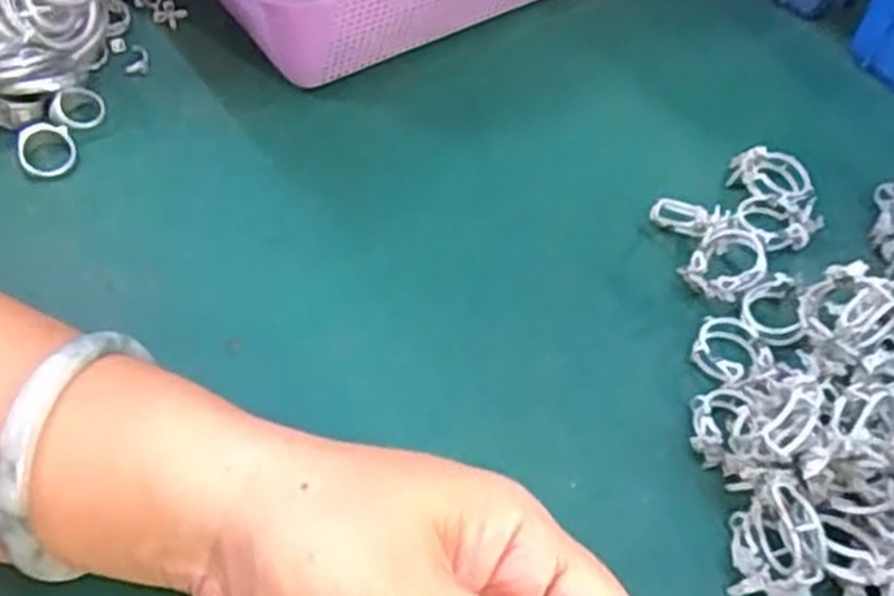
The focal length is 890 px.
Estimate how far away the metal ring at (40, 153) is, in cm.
38.2
